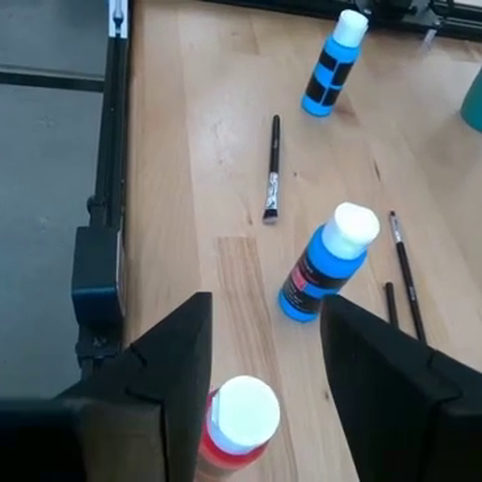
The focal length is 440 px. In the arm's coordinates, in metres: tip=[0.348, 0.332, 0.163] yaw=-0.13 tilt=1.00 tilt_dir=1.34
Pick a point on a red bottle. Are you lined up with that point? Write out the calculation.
Red bottle: at (236, 418)
Where the gripper would land if it went straight down: (227, 400)
Error right in the picture ≈ 0.004 m
Error up in the picture ≈ -0.007 m
Picture right, in the arm's axes = (cos(yaw), sin(yaw)) = (cos(-0.13), sin(-0.13)) = (0.992, -0.130)
Picture up, in the arm's axes = (-sin(yaw), cos(yaw)) = (0.130, 0.992)
Move = error right · picture right + error up · picture up = 0.004 · (0.992, -0.130) + (-0.007) · (0.130, 0.992) = (0.003, -0.007) m
Target = tip + move = (0.348, 0.332) + (0.003, -0.007) = (0.351, 0.325) m
Length of the move = √(0.003² + (-0.007)²) = 0.008 m
Lined up (within 0.02 m)? 0.008 < 0.02, so yes
